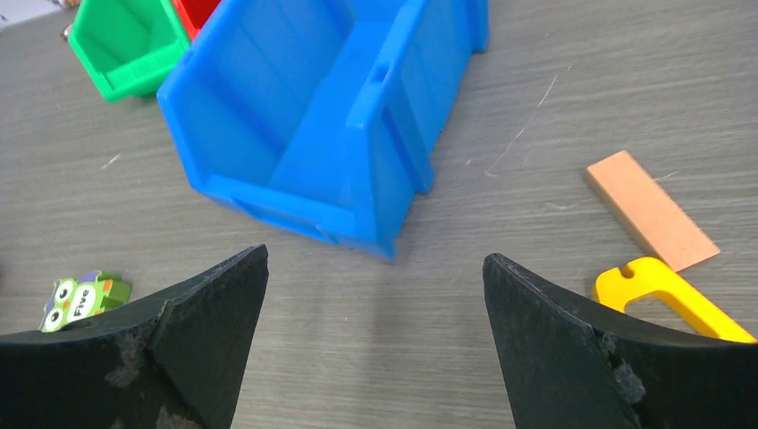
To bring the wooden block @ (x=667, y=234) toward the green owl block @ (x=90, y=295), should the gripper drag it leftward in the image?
Yes.
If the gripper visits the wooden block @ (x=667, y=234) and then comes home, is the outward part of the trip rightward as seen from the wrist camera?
Yes.
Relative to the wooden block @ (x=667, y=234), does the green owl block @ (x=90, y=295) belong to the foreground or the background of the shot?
The background.
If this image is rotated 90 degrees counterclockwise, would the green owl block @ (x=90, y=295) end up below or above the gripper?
Below.
